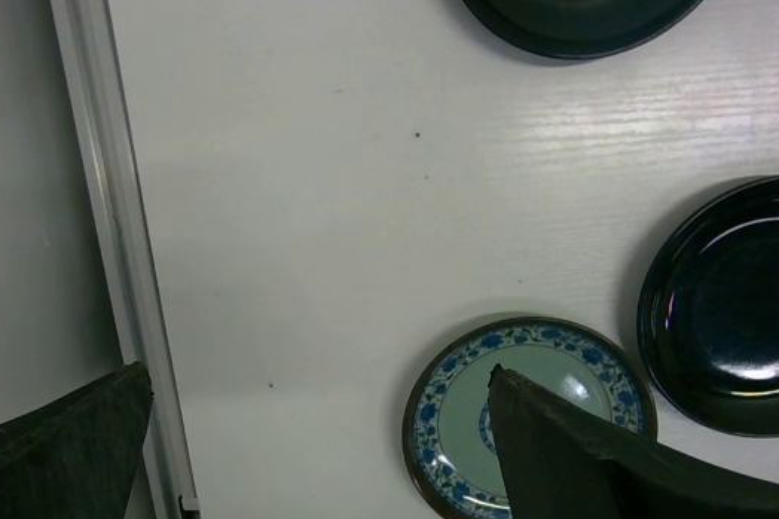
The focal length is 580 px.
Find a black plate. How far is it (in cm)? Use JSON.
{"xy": [727, 301], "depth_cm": 33.0}
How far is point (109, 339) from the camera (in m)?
0.459
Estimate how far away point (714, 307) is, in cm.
33.2
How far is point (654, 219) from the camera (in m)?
0.327
